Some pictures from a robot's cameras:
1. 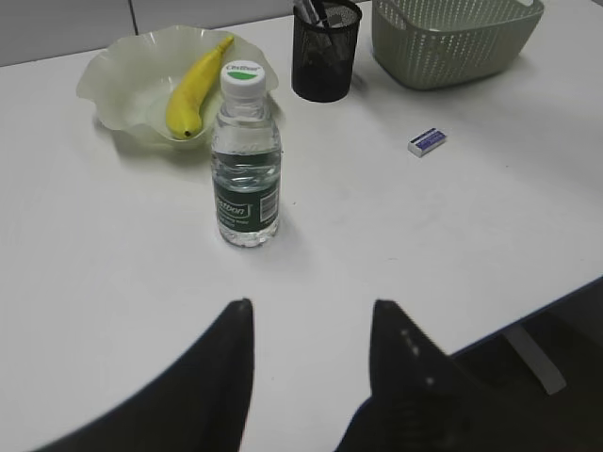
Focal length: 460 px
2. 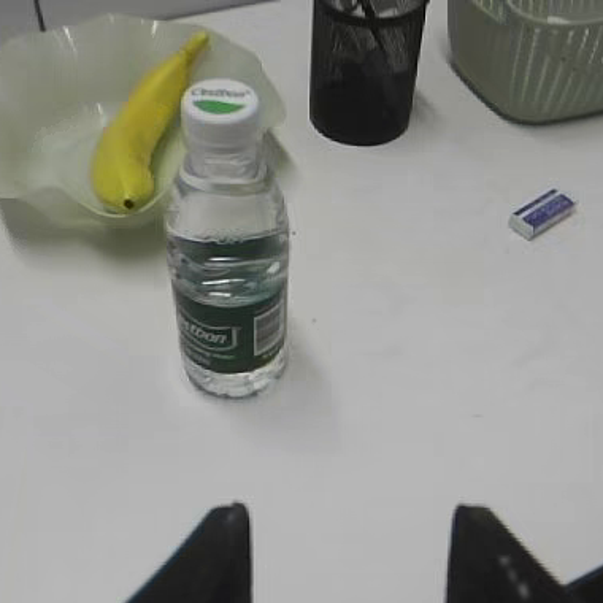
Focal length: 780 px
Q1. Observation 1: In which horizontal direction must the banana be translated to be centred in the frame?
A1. right

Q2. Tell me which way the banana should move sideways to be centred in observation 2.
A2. right

